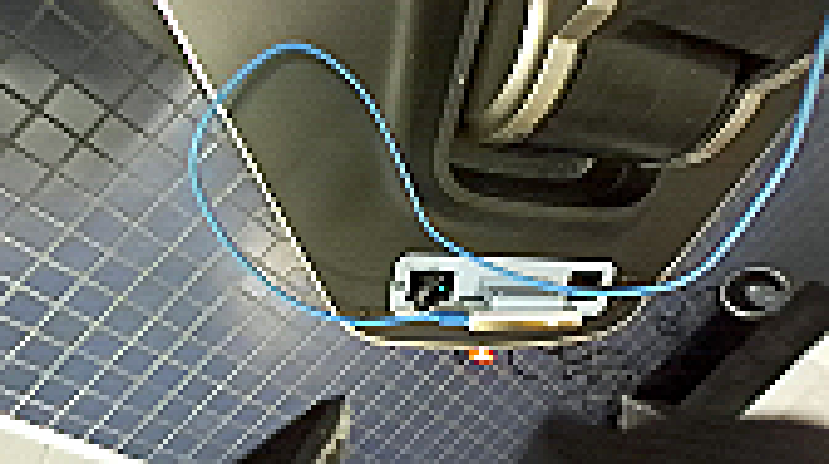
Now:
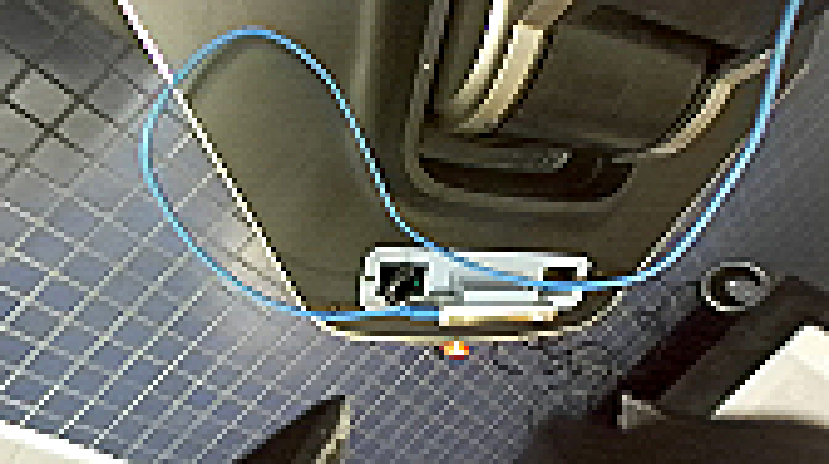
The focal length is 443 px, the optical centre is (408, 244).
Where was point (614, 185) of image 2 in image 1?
[643, 189]
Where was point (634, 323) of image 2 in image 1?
[652, 328]
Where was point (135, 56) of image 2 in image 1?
[167, 68]
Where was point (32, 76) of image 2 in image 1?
[66, 89]
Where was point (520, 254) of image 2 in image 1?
[546, 259]
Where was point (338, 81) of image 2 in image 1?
[372, 94]
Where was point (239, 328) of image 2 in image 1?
[259, 333]
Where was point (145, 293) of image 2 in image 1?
[170, 298]
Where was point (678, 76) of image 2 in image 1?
[708, 86]
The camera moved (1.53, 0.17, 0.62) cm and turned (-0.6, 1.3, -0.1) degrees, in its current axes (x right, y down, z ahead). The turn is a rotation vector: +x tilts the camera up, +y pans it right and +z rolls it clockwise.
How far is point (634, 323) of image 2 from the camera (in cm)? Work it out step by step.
Same point in image 1: (652, 328)
Lens distortion: small
With the camera's turn undone = (652, 328) rotated by (0.6, -1.3, 0.1) degrees = (638, 323)
Shift in x = 638 - 634 = 4 px, too small to triangulate
Depth by eye ≈ 109.5 cm
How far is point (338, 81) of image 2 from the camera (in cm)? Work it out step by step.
Same point in image 1: (372, 94)
Lens distortion: small
With the camera's turn undone = (372, 94) rotated by (0.6, -1.3, 0.1) degrees = (362, 88)
Shift in x = 362 - 338 = 24 px
Pixels from centre = 362 - 408 = -46 px
Depth = (focal length · move right - pixels from centre · move ahead) / shift = (443 · 1.53 - (-46) · 0.62) / 24 = (677.79 - (-28.52)) / 24 = 706.31 / 24 = 29.4 cm
